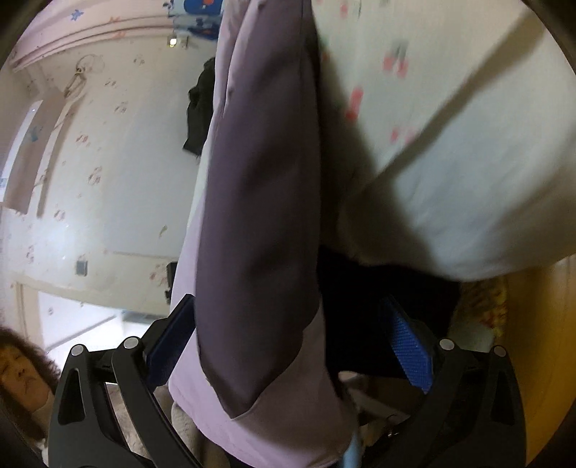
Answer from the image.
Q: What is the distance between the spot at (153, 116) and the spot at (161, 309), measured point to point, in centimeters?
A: 125.0
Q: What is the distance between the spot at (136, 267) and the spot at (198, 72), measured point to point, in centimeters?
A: 147.2
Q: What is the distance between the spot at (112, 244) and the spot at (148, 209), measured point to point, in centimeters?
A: 32.0
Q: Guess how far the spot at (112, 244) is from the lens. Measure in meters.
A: 1.018
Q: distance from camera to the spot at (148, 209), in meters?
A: 1.120
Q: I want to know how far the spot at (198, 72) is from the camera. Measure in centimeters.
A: 127.9
